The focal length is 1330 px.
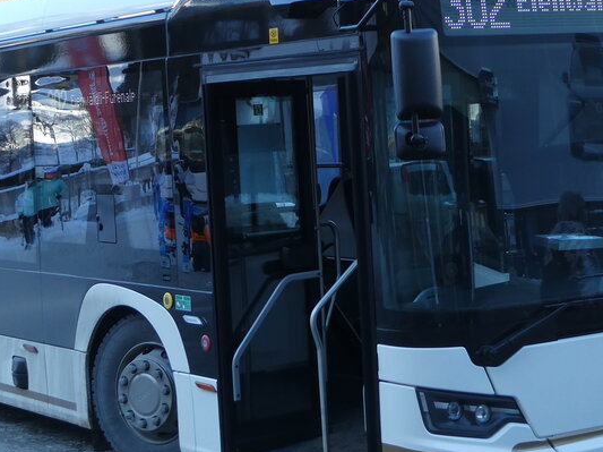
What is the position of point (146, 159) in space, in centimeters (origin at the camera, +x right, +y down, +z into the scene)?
(-87, -37, 744)

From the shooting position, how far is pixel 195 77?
7068mm

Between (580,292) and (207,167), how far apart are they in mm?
2028

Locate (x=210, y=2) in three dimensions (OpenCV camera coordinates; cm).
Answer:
(-48, -118, 701)

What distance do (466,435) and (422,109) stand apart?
1.50 metres

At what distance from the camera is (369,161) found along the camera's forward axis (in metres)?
5.99

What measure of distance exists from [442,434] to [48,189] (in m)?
3.45

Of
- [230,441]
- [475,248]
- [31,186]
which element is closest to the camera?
[475,248]

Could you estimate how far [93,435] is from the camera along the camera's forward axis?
8.50 metres

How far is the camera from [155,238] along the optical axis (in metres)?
7.42

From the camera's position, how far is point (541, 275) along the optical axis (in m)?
6.09

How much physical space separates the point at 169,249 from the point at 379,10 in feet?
6.68

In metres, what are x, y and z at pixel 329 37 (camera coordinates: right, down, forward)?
(0.13, -0.88, 6.22)

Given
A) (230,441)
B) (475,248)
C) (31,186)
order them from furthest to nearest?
(31,186)
(230,441)
(475,248)

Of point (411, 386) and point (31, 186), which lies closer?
point (411, 386)

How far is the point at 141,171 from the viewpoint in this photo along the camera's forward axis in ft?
24.6

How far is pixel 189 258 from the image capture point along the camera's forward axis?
23.5 ft

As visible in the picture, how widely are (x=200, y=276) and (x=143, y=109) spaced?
1064 mm

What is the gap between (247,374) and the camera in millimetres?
7075

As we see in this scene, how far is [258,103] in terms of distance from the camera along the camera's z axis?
7.06m

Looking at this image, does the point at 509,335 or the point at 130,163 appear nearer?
the point at 509,335

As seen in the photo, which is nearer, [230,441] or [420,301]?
[420,301]

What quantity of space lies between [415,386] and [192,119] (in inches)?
78.5
